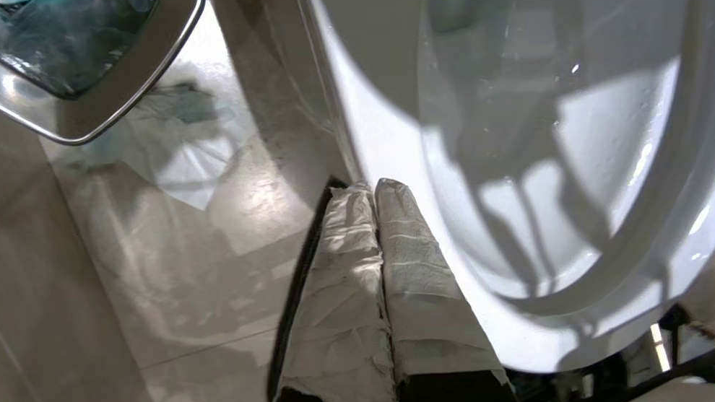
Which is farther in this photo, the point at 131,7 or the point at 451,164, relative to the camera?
the point at 451,164

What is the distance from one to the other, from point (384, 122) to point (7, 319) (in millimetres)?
392

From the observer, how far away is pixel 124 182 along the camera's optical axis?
0.638 m

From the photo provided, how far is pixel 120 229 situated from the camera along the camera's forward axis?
653mm

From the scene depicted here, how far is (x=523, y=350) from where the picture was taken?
0.379 metres

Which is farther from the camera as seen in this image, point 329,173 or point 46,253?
point 329,173

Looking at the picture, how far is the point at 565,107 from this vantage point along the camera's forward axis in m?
0.476

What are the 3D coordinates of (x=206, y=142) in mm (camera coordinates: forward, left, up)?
(653, 213, 82)

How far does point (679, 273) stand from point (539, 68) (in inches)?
8.75

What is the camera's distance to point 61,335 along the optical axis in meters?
0.503

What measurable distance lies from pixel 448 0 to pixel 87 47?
13.29 inches

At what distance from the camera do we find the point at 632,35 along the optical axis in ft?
1.428

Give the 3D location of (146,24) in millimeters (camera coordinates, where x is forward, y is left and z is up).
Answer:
(344, 156, 130)

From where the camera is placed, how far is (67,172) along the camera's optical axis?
0.614m

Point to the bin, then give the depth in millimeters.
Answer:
[103,109], 342 millimeters

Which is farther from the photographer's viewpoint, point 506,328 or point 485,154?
point 485,154

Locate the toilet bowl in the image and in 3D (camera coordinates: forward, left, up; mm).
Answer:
(587, 135), at (472, -222, 63)

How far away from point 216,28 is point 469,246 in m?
0.430

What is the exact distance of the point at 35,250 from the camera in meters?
0.499
